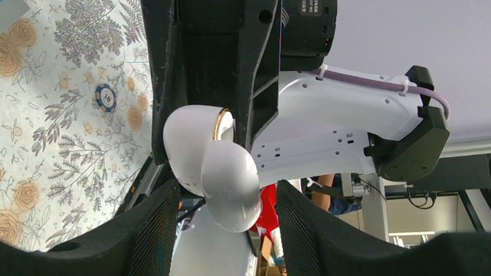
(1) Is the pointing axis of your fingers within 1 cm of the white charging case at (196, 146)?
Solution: No.
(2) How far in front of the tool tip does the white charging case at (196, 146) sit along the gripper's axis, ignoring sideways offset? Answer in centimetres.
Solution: Approximately 0.5 cm.
